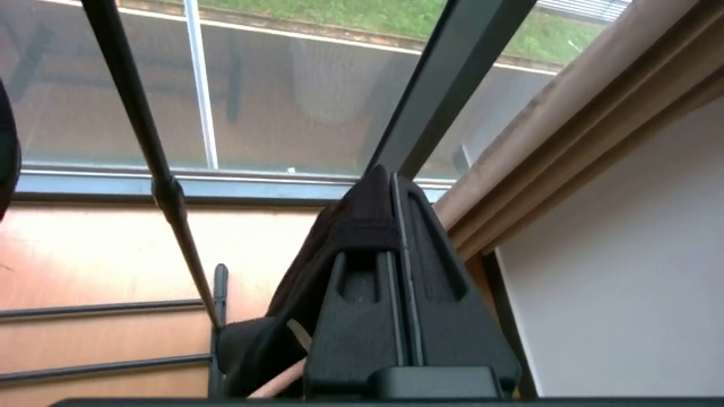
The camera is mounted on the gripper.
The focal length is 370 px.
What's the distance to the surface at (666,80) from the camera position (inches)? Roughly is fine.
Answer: 26 inches
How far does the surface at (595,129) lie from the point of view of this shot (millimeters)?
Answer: 741 millimeters
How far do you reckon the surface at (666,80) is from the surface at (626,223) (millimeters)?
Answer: 389 millimeters
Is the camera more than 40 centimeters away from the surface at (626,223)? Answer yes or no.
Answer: yes
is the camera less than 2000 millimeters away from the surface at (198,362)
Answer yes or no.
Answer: yes
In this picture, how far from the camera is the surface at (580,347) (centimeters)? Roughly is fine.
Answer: 103 centimeters
